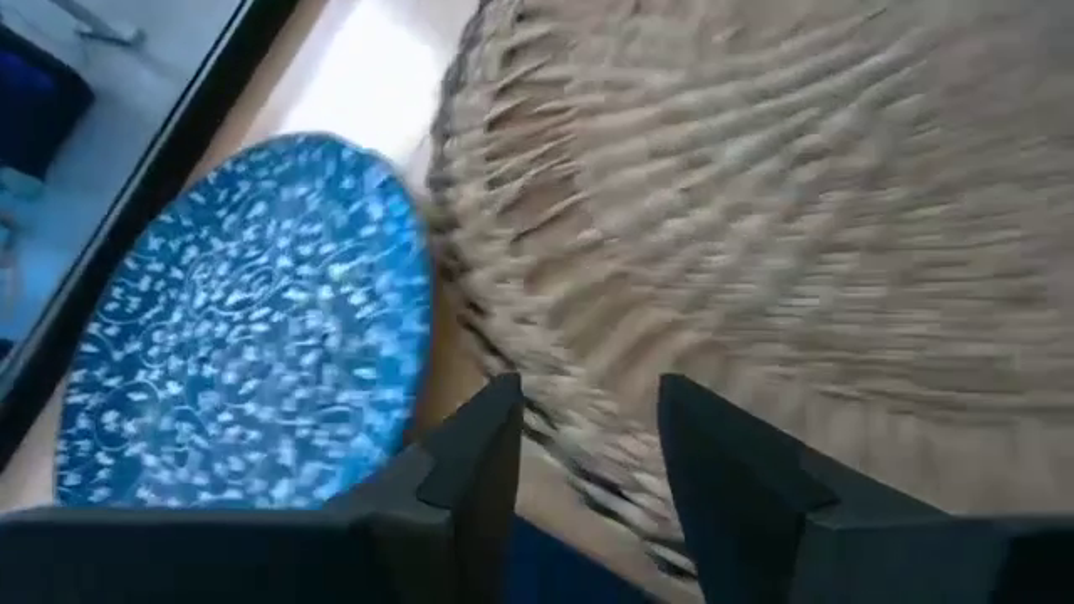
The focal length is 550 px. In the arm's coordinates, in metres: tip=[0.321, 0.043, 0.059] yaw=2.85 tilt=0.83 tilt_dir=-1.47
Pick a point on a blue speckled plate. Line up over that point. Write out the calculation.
Blue speckled plate: at (235, 336)
Spot straight below the gripper: (658, 447)
Gap right in the picture ~ -0.196 m
Gap up in the picture ~ 0.063 m
Picture right, in the arm's axes = (cos(yaw), sin(yaw)) = (cos(2.85), sin(2.85)) = (-0.958, 0.287)
Picture up, in the arm's axes = (-sin(yaw), cos(yaw)) = (-0.287, -0.958)
Move = gap right * picture right + gap up * picture up = -0.196 * (-0.958, 0.287) + 0.063 * (-0.287, -0.958) = (0.170, -0.117) m
Goal = tip + move = (0.321, 0.043) + (0.170, -0.117) = (0.491, -0.074) m
Length of the move = sqrt(0.170**2 + (-0.117)**2) = 0.206 m
Lined up before the move (within 0.02 m)? 0.206 >= 0.02, so no
